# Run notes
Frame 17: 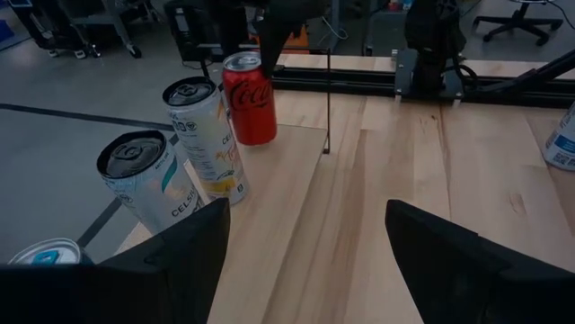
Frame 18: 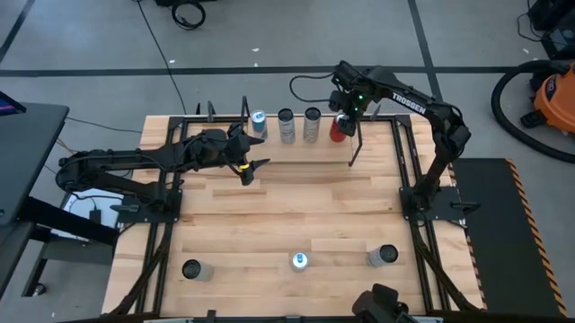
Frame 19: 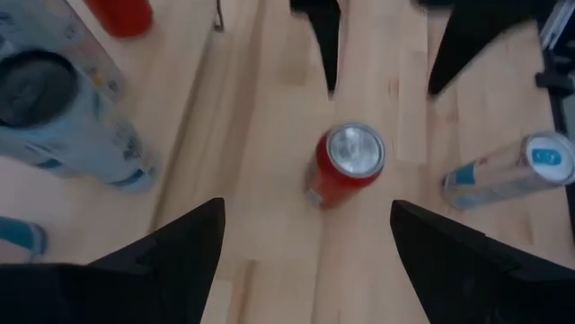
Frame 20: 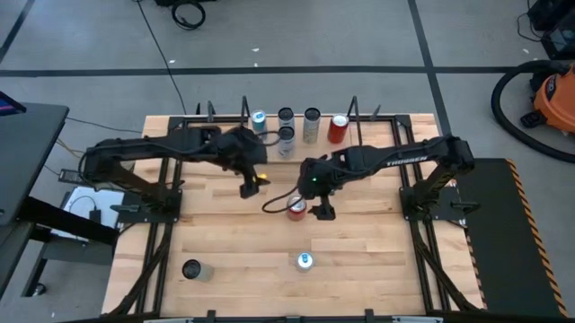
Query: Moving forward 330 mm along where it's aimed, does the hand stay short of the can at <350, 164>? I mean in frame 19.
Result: No
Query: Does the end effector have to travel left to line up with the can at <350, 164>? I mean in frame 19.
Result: No
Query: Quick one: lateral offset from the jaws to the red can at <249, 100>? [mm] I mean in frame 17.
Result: 62 left
